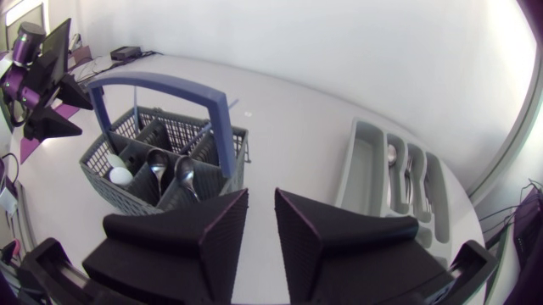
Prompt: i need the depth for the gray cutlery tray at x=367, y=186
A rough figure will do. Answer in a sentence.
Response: From the viewpoint of this photo, the gray cutlery tray at x=367, y=186 is 349 millimeters away.

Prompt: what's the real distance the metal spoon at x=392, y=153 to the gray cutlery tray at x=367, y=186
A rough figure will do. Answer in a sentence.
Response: The estimated distance from the gray cutlery tray at x=367, y=186 to the metal spoon at x=392, y=153 is 133 millimeters.

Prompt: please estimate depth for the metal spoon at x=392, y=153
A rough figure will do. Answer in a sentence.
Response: The camera's distance to the metal spoon at x=392, y=153 comes out to 402 millimeters.

